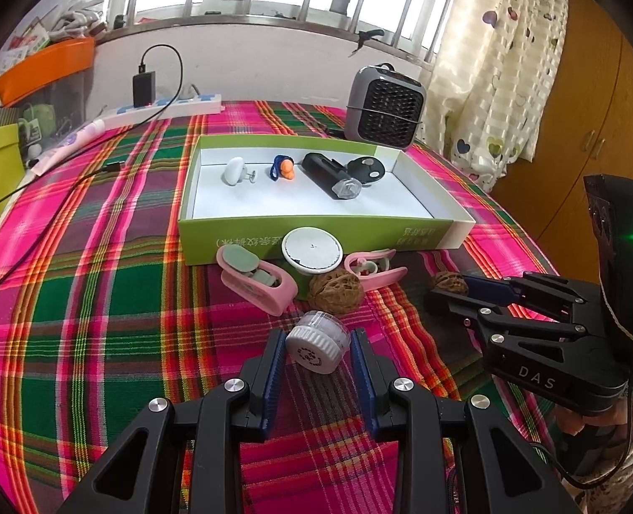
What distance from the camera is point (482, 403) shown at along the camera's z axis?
0.059 meters

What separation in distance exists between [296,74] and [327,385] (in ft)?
2.201

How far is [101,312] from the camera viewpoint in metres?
0.114

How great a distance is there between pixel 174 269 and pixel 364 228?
0.128 meters

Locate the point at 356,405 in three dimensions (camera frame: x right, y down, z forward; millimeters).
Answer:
(20, 75, 114)

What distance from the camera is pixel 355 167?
271 mm

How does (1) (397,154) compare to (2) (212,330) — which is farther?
(1) (397,154)

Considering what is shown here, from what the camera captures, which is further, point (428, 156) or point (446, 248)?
point (428, 156)

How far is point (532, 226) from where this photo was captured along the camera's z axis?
2.630 ft

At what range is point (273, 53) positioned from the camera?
47.4 centimetres

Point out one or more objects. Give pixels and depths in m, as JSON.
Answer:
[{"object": "white ribbed cap", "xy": [318, 348], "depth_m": 0.105}, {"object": "round white disc", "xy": [312, 250], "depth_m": 0.141}, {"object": "pink clip", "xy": [257, 278], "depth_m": 0.138}, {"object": "plaid cloth", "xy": [107, 320], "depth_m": 0.112}]

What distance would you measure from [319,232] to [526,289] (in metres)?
0.154

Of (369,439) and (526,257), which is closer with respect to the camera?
(369,439)

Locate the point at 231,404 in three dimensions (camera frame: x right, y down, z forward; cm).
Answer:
(-2.6, 4.5, 6.7)

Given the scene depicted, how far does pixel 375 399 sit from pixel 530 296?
0.151 meters

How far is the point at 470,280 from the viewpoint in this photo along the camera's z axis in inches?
6.57

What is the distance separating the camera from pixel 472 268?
21.7cm

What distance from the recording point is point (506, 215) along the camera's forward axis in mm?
350
